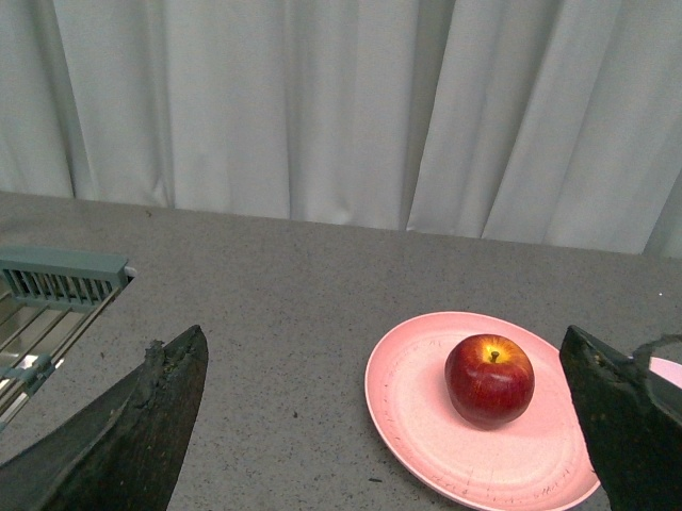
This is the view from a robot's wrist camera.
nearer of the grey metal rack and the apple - The apple.
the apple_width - 78 millimeters.
